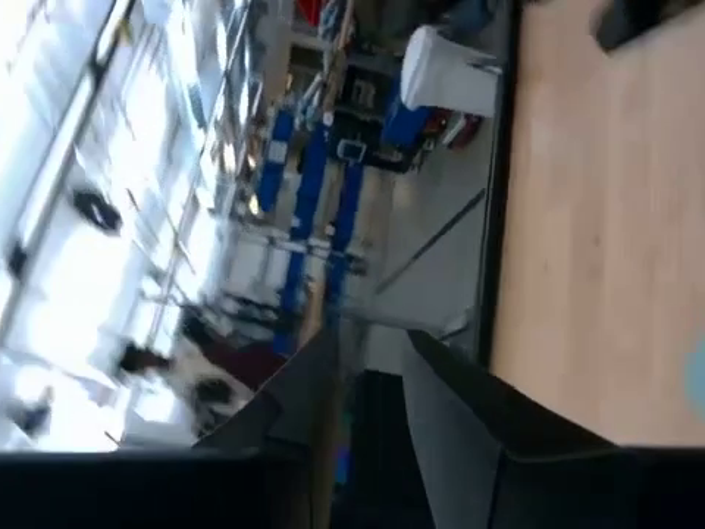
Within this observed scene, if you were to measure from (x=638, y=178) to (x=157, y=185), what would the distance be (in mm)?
3897

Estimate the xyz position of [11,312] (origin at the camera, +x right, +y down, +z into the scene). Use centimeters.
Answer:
(-200.6, 28.0, 269.5)

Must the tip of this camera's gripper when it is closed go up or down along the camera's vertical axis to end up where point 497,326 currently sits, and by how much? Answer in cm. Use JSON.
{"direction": "down", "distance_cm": 4.8}

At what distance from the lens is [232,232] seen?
409.3 centimetres

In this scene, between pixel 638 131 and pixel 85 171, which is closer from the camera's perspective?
pixel 638 131

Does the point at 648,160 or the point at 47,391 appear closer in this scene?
the point at 648,160

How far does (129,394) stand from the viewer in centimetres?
343.4

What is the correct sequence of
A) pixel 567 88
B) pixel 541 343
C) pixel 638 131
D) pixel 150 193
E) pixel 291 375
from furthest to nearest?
pixel 150 193
pixel 567 88
pixel 541 343
pixel 638 131
pixel 291 375

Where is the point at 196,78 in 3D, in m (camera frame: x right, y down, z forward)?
(-1.277, -1.514, 3.830)

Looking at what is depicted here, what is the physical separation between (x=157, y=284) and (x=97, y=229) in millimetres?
761

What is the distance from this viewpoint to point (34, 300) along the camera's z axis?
283.8 cm

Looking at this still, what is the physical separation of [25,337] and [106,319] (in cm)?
62.4

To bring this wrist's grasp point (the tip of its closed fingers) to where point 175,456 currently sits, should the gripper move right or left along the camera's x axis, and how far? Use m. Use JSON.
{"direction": "left", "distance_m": 0.019}

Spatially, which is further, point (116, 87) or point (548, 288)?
point (116, 87)

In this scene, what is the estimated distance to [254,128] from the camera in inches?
163.45

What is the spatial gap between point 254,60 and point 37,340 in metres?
2.694

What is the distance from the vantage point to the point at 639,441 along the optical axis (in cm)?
29.3

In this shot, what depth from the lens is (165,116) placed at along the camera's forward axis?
3.711 m

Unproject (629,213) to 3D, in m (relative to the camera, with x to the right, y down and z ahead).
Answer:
(0.201, -0.037, 0.351)

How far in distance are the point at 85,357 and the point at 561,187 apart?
3536 mm

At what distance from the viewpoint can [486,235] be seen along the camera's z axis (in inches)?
22.29

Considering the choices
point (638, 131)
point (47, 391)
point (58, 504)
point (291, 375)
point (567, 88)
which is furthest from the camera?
point (47, 391)

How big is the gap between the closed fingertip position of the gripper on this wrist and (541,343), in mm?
360

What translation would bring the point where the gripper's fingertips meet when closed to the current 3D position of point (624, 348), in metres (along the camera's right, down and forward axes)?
(0.177, 0.037, 0.214)

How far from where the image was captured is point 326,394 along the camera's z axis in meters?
0.073

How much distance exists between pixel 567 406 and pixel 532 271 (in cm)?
14.6

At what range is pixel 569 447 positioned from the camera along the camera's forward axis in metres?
0.058
